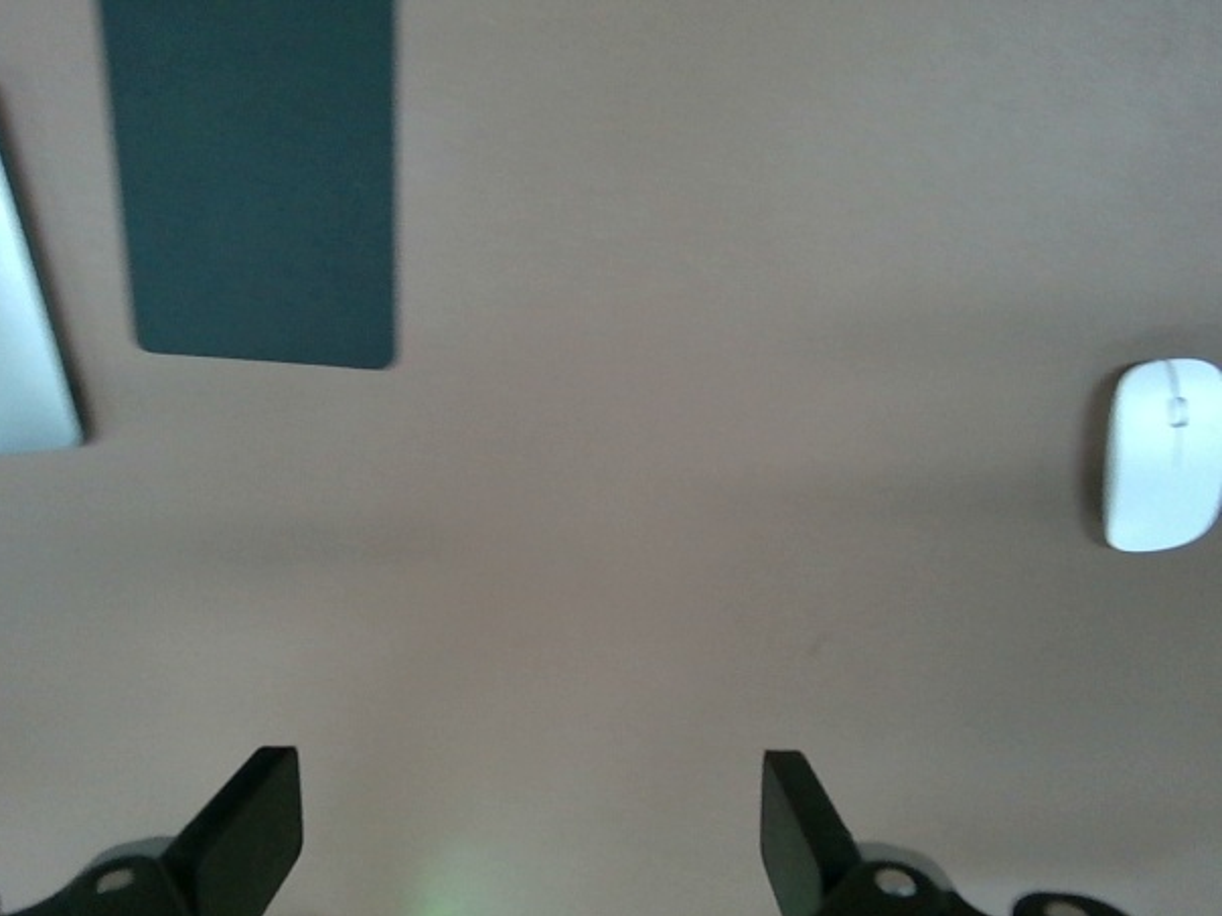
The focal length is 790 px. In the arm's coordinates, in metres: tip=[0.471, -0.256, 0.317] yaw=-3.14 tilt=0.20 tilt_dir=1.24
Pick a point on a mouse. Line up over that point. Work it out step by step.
Mouse: pixel (1166, 416)
Spot straight below the gripper: (598, 450)
Offset right in the image ≈ 0.310 m
Offset up in the image ≈ 0.025 m
Image right, in the arm's axes = (cos(yaw), sin(yaw)) = (cos(-3.14), sin(-3.14)) = (-1.000, -0.002)
Image up, in the arm's axes = (-sin(yaw), cos(yaw)) = (0.002, -1.000)
Move = offset right * image right + offset up * image up = 0.310 * (-1.000, -0.002) + 0.025 * (0.002, -1.000) = (-0.310, -0.026) m
Target = tip + move = (0.471, -0.256) + (-0.310, -0.026) = (0.161, -0.282) m
Length of the move = sqrt((-0.310)^2 + (-0.026)^2) = 0.311 m
Lined up already (within 0.02 m)? 0.311 >= 0.02, so no
